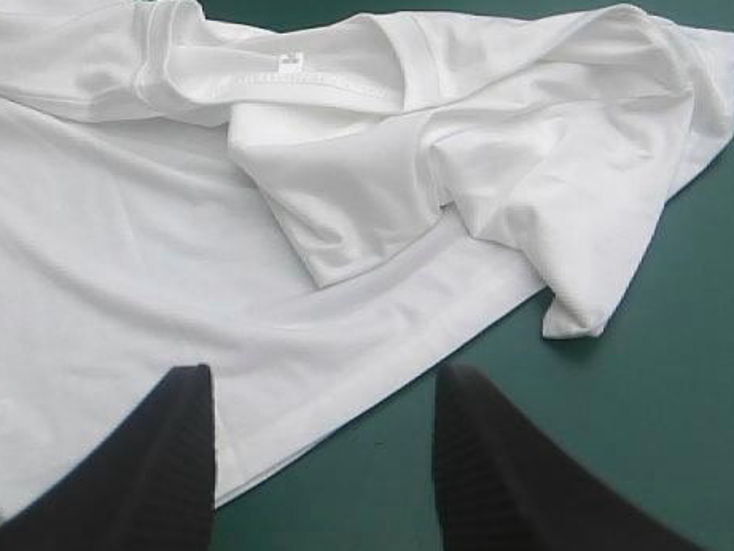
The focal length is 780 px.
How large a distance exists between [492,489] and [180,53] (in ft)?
1.505

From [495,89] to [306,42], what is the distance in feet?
0.421

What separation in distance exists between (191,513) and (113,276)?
370 millimetres

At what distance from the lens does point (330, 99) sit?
484mm

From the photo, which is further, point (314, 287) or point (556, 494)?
point (314, 287)

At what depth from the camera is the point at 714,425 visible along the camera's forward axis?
392mm

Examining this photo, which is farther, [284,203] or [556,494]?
[284,203]

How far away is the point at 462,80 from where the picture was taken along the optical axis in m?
0.477

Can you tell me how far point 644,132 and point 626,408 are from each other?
0.164 metres

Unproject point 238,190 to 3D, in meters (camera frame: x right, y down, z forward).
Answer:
(-0.079, -0.052, 0.477)

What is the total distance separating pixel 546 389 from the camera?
1.333 ft

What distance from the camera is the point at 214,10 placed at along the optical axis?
566 millimetres

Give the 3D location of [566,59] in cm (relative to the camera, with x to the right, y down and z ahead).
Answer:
(12.1, -13.2, 48.3)

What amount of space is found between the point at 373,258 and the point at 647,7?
0.266 m

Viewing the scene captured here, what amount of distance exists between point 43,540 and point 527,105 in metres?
0.435

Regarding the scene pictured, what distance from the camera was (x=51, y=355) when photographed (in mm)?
431

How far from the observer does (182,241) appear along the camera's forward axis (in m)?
0.463

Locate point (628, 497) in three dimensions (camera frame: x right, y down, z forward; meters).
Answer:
(0.118, 0.100, 0.379)

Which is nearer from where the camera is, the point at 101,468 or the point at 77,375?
the point at 101,468

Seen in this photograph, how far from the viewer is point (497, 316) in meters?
0.426

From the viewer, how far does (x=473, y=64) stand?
1.565ft
